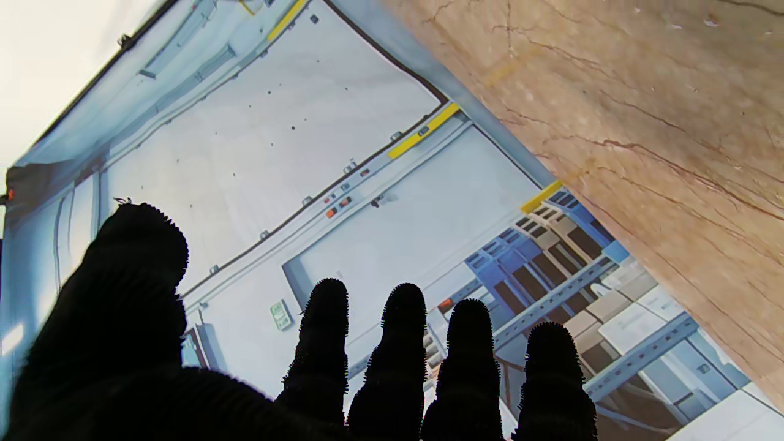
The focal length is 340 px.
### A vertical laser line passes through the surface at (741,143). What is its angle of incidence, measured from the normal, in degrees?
0

